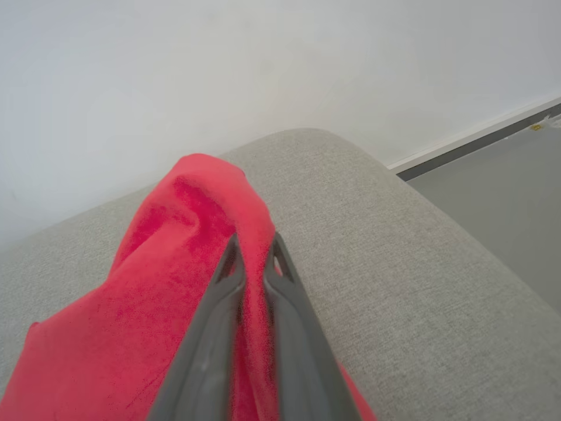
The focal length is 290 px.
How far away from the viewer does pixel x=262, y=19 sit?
403mm.
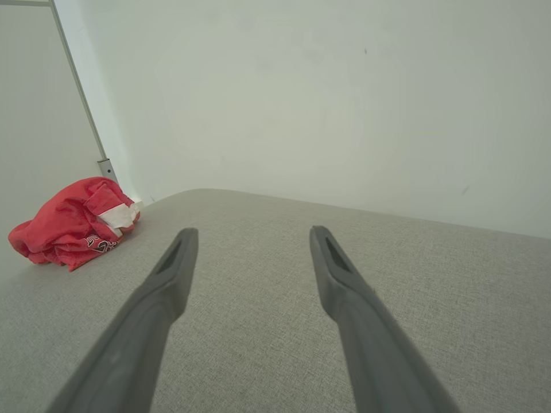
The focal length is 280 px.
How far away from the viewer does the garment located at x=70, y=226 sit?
393mm.
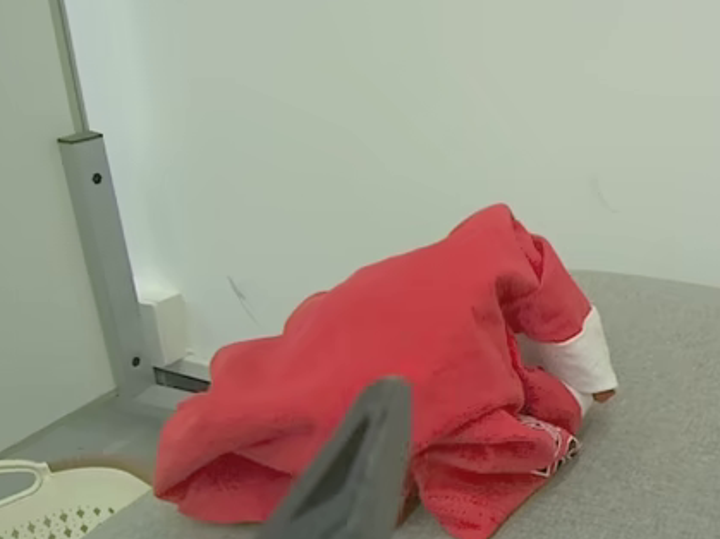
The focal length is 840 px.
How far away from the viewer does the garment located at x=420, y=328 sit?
321mm.
